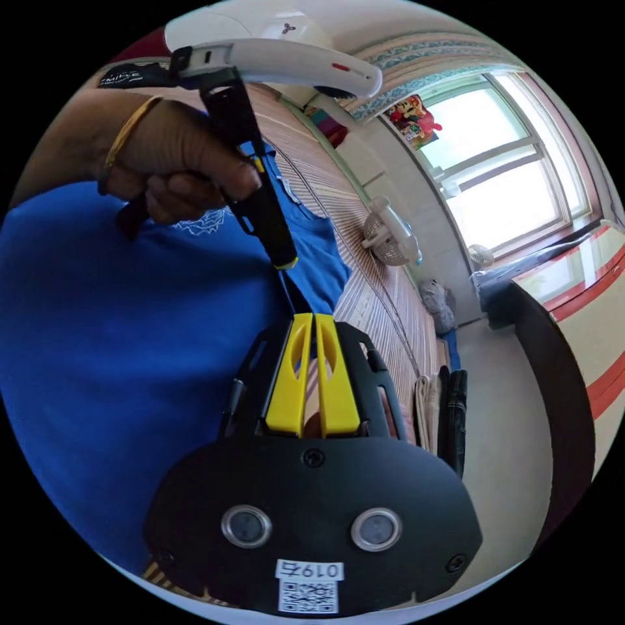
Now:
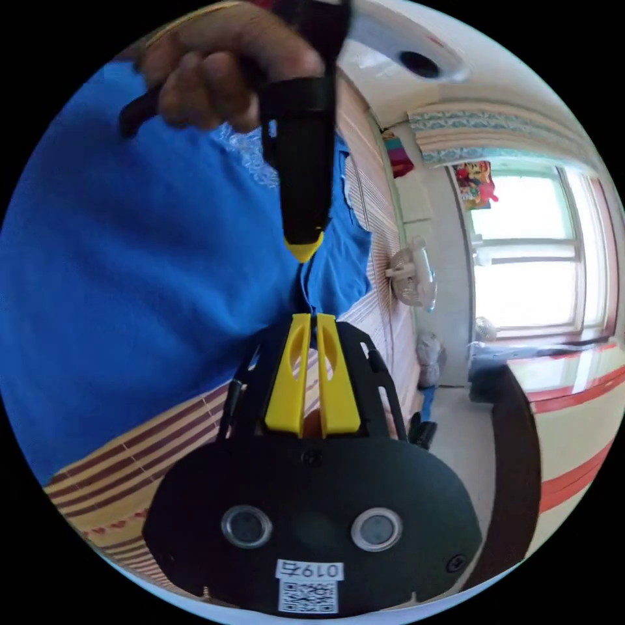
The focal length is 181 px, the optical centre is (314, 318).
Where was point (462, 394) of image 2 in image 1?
[482, 326]
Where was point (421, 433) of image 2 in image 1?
[453, 384]
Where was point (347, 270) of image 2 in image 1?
[321, 267]
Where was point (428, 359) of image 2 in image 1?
[436, 306]
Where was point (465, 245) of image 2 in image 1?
[428, 183]
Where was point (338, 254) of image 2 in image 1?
[306, 258]
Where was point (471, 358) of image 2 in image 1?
[477, 289]
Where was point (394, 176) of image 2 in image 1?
[333, 146]
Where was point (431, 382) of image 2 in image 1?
[448, 326]
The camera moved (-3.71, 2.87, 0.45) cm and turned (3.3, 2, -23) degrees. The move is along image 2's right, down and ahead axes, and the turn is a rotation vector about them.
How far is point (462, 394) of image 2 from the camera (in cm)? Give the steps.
Match in image 1: (482, 326)
Lens distortion: too large to triangulate
Depth ≈ 164.7 cm
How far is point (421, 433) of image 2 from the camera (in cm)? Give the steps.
Match in image 1: (453, 384)
Lens distortion: too large to triangulate
Depth ≈ 51.0 cm
